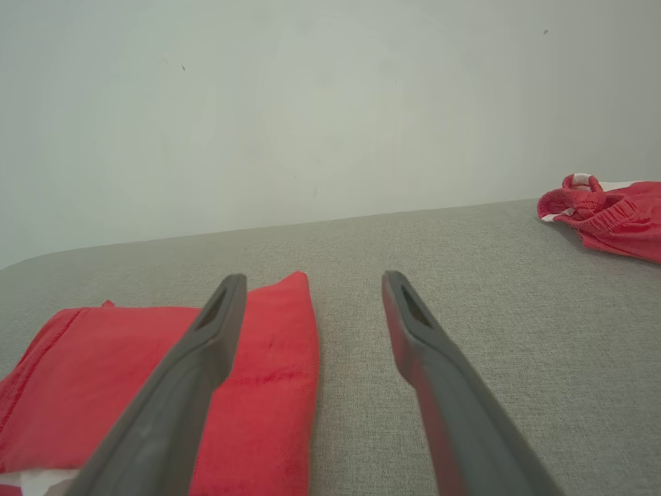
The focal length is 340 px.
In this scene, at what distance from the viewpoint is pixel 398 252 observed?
360 millimetres

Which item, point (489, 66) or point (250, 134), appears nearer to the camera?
point (489, 66)

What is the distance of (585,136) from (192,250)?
2.118 ft

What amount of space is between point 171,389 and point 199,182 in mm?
676

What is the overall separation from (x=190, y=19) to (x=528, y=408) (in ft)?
2.268

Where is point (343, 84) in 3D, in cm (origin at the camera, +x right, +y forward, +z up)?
(2.1, 58.7, 27.0)

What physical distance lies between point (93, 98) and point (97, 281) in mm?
441

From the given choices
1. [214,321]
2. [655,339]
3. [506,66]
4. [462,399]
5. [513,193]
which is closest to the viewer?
[462,399]

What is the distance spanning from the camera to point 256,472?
0.516 ft

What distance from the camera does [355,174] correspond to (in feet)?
2.120

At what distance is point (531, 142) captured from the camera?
589mm

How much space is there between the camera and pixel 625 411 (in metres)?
0.177

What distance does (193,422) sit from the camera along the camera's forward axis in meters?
0.067

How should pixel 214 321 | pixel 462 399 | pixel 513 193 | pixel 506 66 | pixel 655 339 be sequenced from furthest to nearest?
pixel 513 193 → pixel 506 66 → pixel 655 339 → pixel 214 321 → pixel 462 399

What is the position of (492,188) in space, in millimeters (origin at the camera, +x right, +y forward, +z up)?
(292, 626, 107)

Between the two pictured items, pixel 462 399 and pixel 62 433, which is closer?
pixel 462 399

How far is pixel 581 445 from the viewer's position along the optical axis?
16.5cm

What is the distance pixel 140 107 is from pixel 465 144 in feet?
1.926

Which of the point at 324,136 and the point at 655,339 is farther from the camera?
the point at 324,136

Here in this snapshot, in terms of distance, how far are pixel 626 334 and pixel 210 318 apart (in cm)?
27.0

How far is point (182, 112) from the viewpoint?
2.073 ft

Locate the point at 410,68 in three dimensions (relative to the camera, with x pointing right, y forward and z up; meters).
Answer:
(0.128, 0.567, 0.287)

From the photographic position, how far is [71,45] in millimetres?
604
